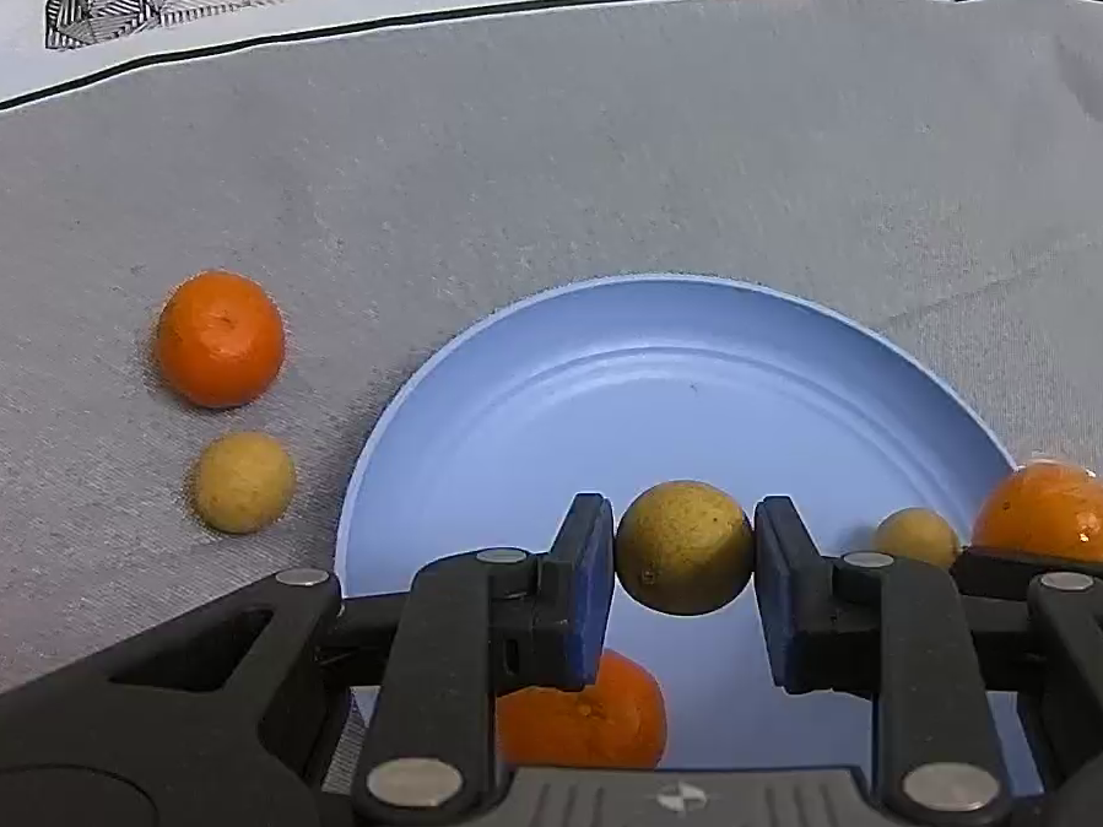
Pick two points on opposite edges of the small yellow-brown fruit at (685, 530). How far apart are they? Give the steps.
Actual span: about 2.2 cm
Edges: (685, 481), (685, 616)
Span in pixels = 616 - 481 = 135 px
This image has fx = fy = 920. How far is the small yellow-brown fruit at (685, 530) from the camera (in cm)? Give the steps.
Depth = focal length * actual span / span in pixels = 920 * 2.2 / 135 = 15.0 cm
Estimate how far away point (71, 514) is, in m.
0.207
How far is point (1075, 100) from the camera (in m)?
0.494
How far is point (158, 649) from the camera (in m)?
0.074
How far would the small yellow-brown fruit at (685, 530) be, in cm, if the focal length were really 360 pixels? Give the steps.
Depth = focal length * actual span / span in pixels = 360 * 2.2 / 135 = 5.9 cm
